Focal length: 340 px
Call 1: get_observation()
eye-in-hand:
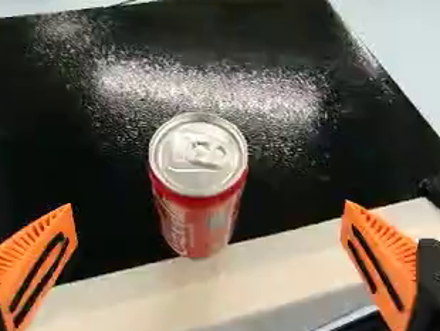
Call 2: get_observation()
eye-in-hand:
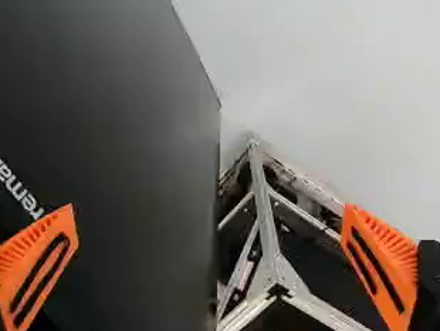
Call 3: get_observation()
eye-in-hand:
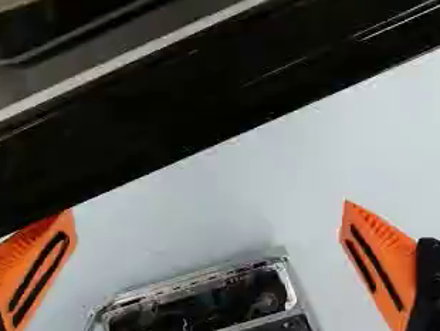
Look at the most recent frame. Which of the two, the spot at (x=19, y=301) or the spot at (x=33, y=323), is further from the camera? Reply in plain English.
The spot at (x=33, y=323) is further.

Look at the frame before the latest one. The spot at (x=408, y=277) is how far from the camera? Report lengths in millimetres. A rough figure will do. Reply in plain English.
Approximately 130 mm.

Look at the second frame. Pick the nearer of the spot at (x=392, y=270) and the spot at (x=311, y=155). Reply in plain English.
Should be the spot at (x=392, y=270).

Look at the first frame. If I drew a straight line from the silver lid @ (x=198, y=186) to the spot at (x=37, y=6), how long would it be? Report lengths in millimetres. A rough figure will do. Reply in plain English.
Roughly 2014 mm.

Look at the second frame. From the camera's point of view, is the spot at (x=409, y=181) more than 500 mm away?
Yes.

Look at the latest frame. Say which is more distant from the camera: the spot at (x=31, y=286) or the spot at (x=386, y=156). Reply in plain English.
The spot at (x=386, y=156) is the farther one.

